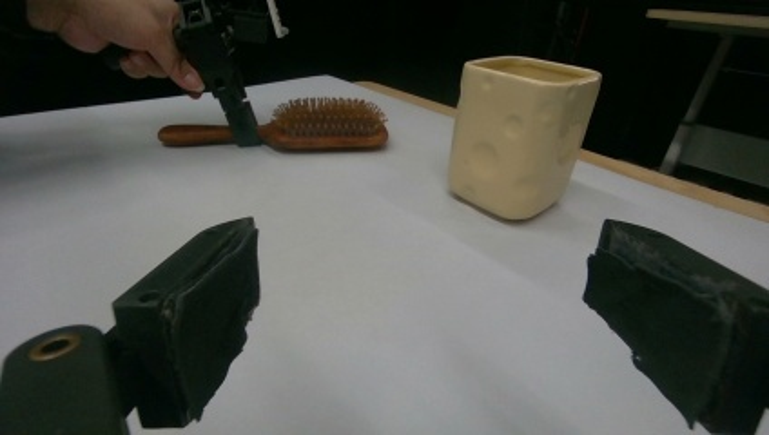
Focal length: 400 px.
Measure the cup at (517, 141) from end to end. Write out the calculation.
Physical size ≈ 13.8 cm
Endpoints: (502, 220), (534, 60)
Size in the image = sqrt((534 - 502)^2 + (220 - 60)^2) = 163 px
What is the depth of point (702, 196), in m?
0.395
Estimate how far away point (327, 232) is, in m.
0.291
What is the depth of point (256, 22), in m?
0.360
